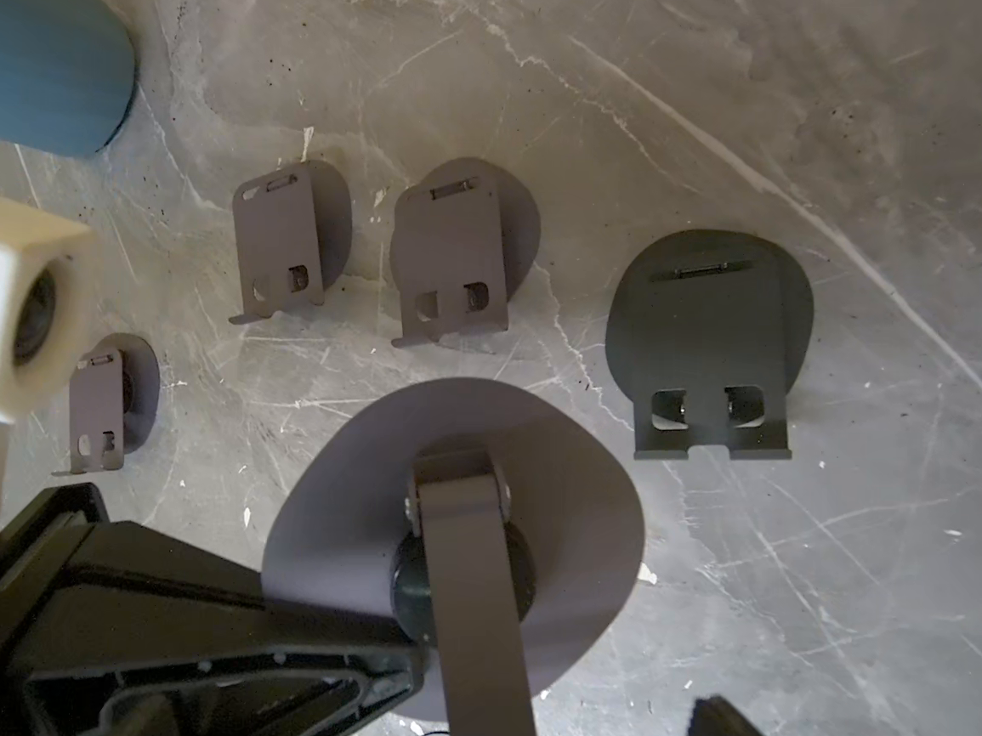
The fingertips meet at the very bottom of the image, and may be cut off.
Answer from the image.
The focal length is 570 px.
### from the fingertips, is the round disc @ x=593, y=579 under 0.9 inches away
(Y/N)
N

